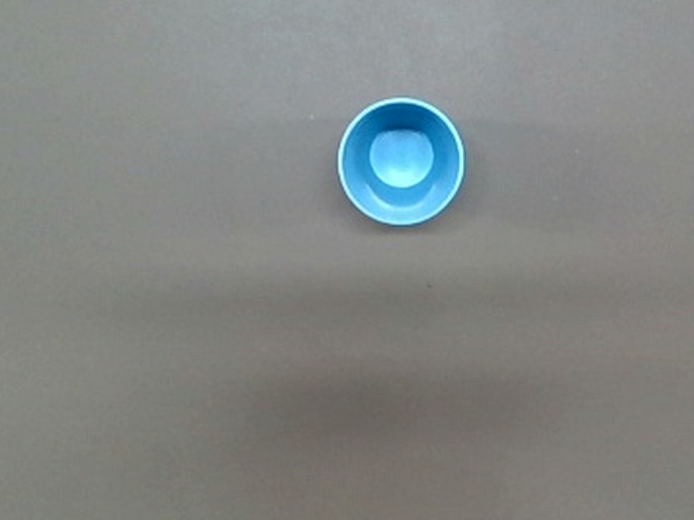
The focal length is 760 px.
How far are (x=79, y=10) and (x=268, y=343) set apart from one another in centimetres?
28.7

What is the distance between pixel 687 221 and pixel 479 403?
0.221m

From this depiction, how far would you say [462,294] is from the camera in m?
0.597

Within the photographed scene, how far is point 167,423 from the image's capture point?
632mm

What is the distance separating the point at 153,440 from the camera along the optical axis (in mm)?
635

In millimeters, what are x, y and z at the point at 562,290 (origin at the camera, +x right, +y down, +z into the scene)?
(171, 24, 589)

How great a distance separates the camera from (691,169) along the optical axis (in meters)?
0.564

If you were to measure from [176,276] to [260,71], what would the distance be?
172mm

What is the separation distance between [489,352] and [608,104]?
0.710 feet

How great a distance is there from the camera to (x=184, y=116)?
1.951ft

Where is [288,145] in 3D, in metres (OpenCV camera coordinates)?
(-0.043, -0.088, 0.592)

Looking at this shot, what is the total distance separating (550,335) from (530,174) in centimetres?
12.9

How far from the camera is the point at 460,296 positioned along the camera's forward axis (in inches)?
23.50

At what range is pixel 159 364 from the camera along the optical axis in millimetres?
626

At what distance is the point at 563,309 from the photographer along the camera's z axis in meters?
0.591

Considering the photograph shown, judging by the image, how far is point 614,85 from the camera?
1.843ft

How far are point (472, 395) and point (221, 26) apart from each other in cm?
34.5

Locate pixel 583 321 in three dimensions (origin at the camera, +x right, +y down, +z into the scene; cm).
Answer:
(19.0, 5.0, 59.0)
